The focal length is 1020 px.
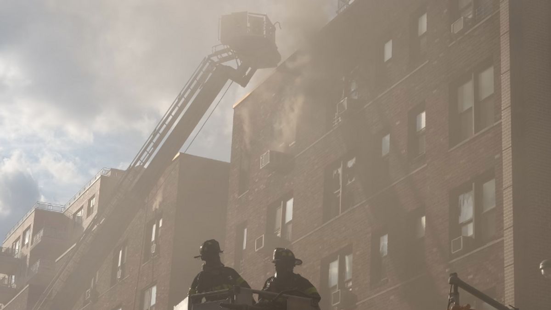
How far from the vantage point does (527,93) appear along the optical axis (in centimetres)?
2417

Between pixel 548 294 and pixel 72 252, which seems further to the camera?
pixel 72 252

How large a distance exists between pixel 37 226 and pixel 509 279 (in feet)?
169

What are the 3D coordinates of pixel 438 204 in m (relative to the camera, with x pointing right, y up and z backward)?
(4.17, -1.25, -26.11)

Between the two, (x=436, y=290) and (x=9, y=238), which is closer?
(x=436, y=290)

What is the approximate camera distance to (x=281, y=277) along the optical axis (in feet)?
47.1

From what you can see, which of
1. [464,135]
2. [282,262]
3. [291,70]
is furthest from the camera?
[291,70]

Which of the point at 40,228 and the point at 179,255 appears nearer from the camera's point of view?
the point at 179,255

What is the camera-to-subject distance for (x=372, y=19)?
31.8 meters

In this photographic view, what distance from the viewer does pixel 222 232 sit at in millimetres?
44531

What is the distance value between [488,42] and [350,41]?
7833 millimetres

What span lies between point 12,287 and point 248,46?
134 feet

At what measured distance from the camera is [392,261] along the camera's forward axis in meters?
27.7

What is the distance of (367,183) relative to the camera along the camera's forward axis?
30.1 metres

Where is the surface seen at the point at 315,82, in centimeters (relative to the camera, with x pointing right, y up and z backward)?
(134, 246, -3462)

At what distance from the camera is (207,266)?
14891 mm

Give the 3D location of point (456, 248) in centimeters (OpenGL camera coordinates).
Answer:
(440, -227, -2491)

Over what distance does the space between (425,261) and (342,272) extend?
4.69 meters

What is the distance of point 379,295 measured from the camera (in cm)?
2788

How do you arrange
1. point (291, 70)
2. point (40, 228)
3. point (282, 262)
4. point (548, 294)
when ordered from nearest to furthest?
point (282, 262) < point (548, 294) < point (291, 70) < point (40, 228)

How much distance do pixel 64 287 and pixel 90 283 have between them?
11592 mm

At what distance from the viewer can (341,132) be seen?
32.2 m

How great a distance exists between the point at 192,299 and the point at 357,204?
16.1 meters
